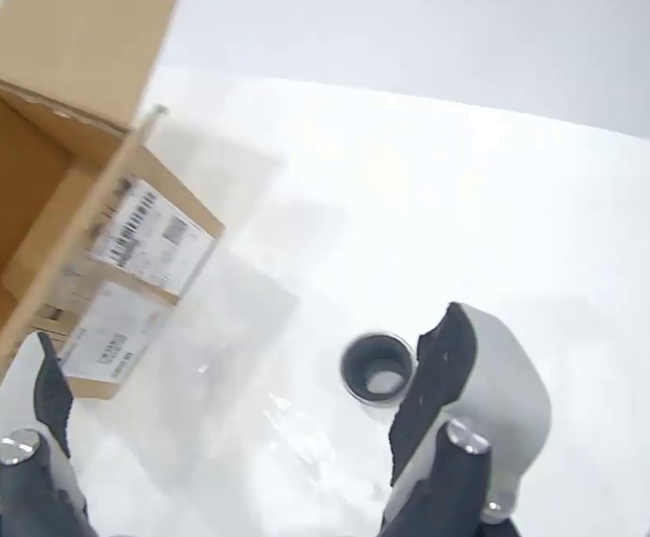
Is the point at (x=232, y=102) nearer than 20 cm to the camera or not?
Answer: no
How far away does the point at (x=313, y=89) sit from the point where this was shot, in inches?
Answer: Depth: 18.8 in.
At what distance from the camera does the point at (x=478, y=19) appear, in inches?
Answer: It's roughly 51.1 in from the lens.
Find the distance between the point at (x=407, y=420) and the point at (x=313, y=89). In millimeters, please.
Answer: I'd say 456 mm.
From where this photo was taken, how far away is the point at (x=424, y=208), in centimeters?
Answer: I'd say 38.1 cm.
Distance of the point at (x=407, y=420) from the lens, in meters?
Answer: That's 0.095 m.
